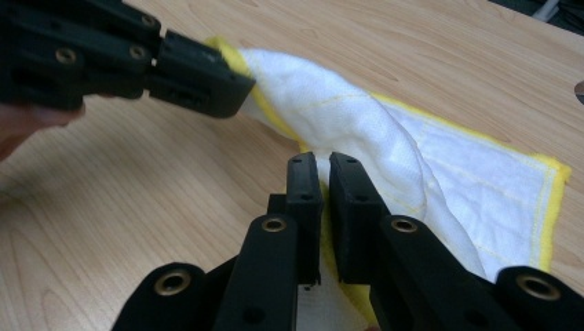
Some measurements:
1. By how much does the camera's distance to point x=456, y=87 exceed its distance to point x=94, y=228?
roughly 0.075 metres
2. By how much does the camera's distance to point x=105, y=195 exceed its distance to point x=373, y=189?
roughly 0.114 metres
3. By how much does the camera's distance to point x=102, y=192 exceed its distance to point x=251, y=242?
roughly 0.132 metres
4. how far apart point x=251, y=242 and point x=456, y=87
roughly 0.260 metres
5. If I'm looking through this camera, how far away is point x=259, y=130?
roughly 0.229 metres
